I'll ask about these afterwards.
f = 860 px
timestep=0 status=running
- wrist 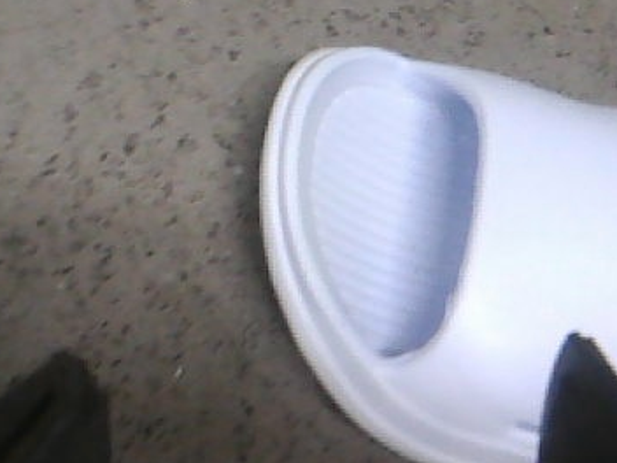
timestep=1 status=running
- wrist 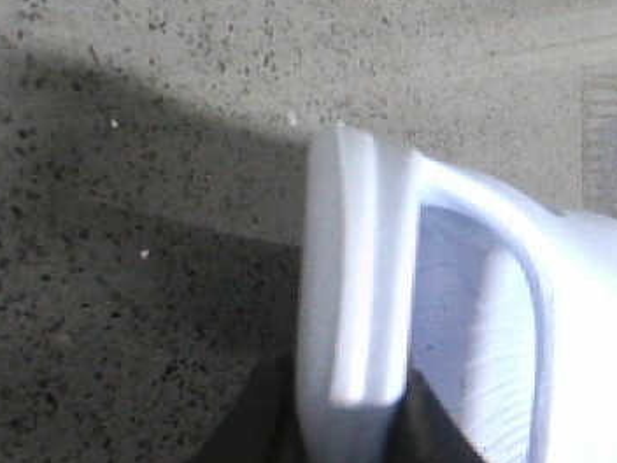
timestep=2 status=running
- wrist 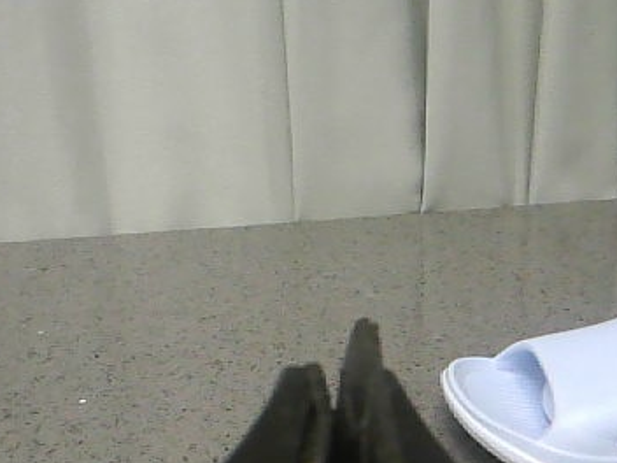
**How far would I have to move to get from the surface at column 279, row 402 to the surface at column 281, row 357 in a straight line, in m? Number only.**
0.435

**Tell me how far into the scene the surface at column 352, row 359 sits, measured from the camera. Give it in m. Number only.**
0.122

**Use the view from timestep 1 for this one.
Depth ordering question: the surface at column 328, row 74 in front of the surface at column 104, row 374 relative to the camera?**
no

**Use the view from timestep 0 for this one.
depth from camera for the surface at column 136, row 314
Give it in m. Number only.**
0.206

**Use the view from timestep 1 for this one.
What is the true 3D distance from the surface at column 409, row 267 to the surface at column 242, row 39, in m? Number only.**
0.133

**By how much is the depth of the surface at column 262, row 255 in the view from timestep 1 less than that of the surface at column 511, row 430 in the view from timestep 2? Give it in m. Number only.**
0.170

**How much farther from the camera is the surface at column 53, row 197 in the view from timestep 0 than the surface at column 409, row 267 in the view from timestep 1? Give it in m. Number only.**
0.092

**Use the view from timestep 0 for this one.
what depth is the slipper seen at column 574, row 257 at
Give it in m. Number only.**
0.205

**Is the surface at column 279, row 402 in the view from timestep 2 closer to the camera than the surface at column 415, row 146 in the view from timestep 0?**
yes

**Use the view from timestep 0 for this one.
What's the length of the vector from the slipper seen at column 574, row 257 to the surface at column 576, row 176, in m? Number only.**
0.020

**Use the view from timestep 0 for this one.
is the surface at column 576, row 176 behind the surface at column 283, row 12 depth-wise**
no

